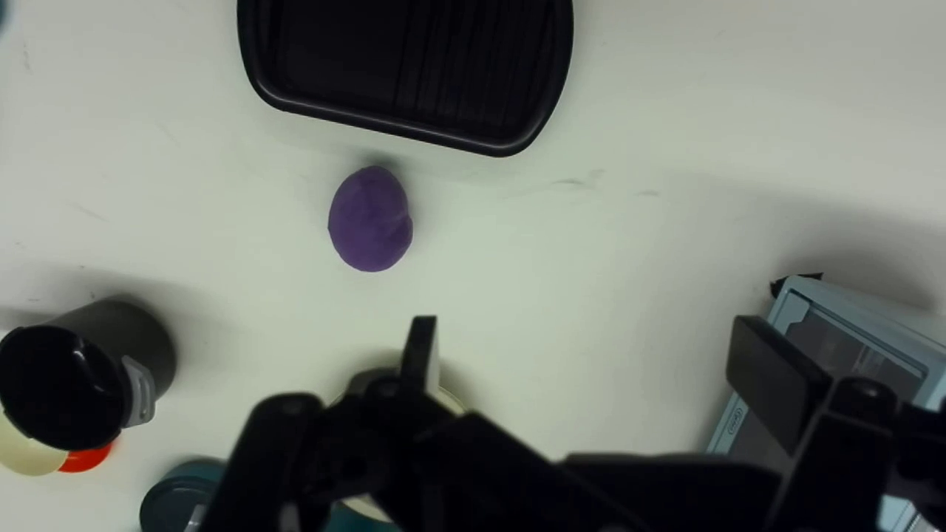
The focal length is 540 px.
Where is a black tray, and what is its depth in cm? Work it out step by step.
Position in the image: (434, 71)
Edge pixels: (250, 78), (565, 78)
Size in pixels = 565 - 250 = 315 px
Physical size ≈ 25.6 cm
Depth = focal length * physical size / size in pixels = 540 * 25.6 / 315 = 43.9 cm
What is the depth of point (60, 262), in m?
0.510
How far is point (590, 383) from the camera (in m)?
0.532
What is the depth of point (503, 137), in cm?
45.2
